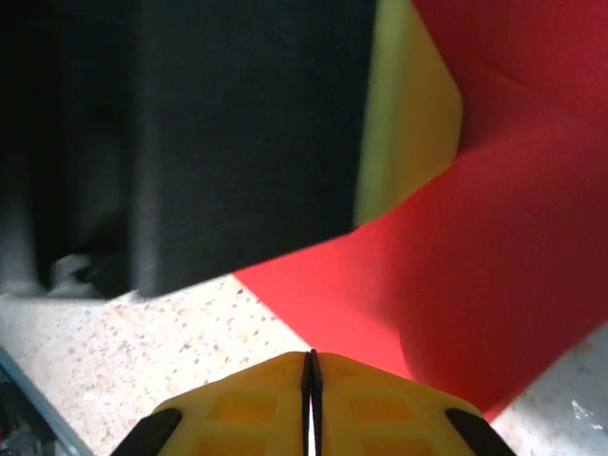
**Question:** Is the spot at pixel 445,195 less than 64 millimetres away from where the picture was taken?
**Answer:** No

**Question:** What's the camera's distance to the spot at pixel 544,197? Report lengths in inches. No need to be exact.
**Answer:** Around 3 inches.

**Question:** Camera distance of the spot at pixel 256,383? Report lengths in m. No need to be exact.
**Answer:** I'd estimate 0.07 metres.

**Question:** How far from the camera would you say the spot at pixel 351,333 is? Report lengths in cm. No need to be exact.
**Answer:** I'd say 11 centimetres.

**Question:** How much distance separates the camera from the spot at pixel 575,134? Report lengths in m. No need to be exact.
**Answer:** 0.08 metres or so.

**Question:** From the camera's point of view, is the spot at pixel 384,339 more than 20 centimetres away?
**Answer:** No

